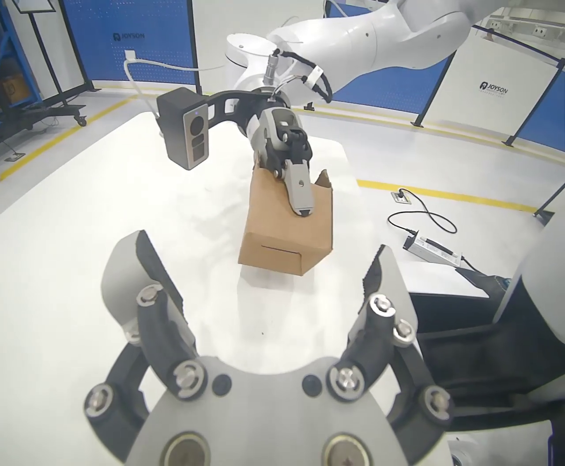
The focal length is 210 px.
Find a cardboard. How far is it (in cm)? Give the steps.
Location: (283, 242)
Edges: (248, 212), (332, 226)
Size in pixels = sqrt((332 - 248)**2 + (226 - 212)**2) = 85 px
Physical size ~ 8.1 cm
Distance = focal length * physical size / size in pixels = 210 * 8.1 / 85 = 20.0 cm
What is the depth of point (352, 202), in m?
0.418
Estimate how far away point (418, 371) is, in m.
0.070
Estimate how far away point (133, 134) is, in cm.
49.9
